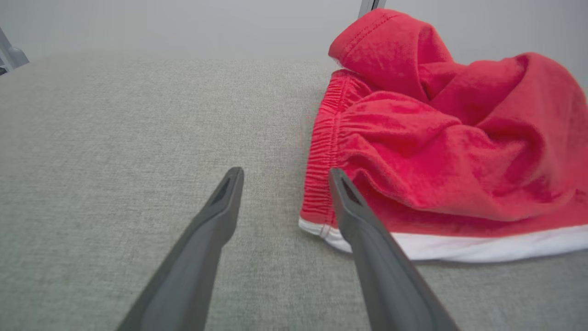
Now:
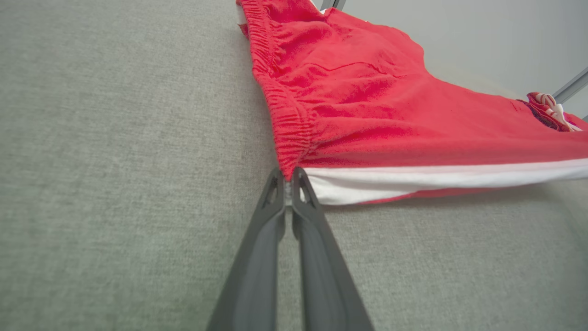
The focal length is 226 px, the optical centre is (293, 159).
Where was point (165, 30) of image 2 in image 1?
[212, 109]
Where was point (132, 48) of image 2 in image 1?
[185, 134]
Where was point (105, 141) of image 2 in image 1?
[168, 241]
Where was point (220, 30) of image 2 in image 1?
[261, 97]
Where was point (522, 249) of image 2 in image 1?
out of view
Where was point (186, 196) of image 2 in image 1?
[244, 298]
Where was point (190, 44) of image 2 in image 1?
[235, 120]
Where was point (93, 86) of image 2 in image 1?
[155, 182]
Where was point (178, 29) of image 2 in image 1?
[224, 105]
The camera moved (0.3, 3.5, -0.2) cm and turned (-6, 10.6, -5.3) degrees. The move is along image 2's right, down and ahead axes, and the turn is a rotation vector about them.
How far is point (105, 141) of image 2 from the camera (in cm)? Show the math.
Match in image 1: (168, 241)
Lens distortion: small
Corrected for the turn = (168, 241) rotated by (6, -10.6, 5.3) degrees = (105, 209)
Disparity in y = 209 - 141 = 68 px
Pixels from centre = 209 - 159 = 50 px
Depth = (focal length · move down - pixels from centre · move ahead) / disparity = (226 · 3.5 - 50 · (-0.2)) / 68 = (791 - (-10)) / 68 = 801 / 68 = 11.8 cm
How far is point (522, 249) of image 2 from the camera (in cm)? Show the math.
Match in image 1: out of view, so can't triangulate
Estimated depth ≈ 16.0 cm
